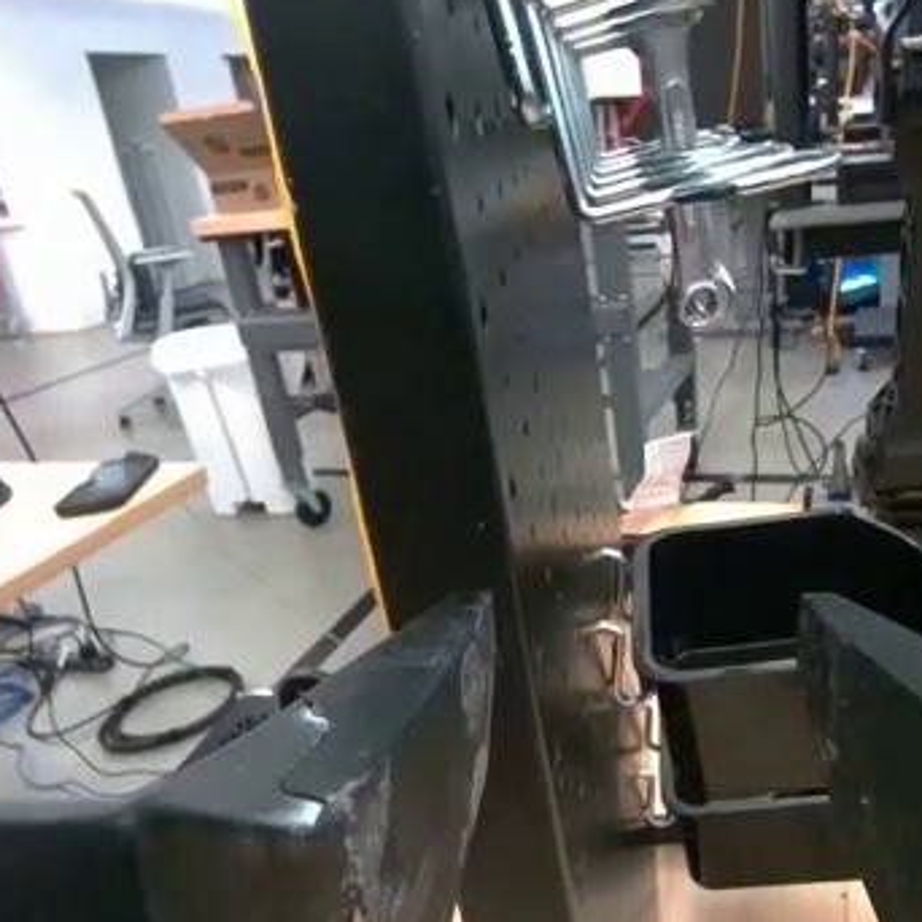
Robot, how far are your fingertips from the peg board at (427,389) (cm)? Leave out the unit. 7.0
